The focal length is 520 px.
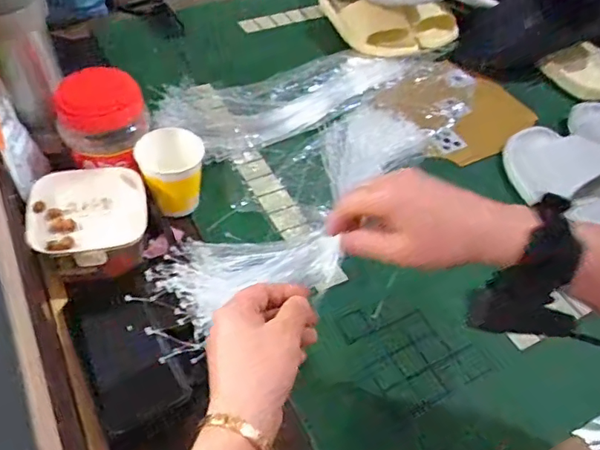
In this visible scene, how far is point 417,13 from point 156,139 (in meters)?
0.498

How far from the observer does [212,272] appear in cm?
52.4

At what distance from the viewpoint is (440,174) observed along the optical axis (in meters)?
0.691

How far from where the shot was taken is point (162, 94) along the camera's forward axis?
729mm

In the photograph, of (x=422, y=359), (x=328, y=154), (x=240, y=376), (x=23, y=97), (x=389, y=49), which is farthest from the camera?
(x=389, y=49)

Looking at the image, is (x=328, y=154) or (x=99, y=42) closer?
(x=328, y=154)

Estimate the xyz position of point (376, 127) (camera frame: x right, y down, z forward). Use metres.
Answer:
(0.104, -0.134, 0.710)

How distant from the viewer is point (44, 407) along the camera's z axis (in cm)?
35.8

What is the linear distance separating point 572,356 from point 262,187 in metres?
0.395

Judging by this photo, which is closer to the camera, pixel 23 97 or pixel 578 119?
pixel 23 97

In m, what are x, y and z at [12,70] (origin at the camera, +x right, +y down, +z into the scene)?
(-0.305, -0.164, 0.550)

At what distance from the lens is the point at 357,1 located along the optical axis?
0.824 meters

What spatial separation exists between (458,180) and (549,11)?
31.5 centimetres

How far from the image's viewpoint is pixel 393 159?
645 mm

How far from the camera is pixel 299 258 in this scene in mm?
550

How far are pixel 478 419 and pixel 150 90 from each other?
587mm

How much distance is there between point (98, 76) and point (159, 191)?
0.137 meters

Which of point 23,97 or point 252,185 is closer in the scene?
point 23,97

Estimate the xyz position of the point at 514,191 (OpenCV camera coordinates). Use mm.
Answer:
(278, -43, 671)

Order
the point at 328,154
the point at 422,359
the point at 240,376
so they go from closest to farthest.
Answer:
1. the point at 240,376
2. the point at 422,359
3. the point at 328,154

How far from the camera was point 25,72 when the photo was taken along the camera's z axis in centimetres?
55.5

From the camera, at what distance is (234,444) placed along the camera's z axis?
29.4 centimetres

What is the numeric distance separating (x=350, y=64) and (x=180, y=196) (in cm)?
34.2
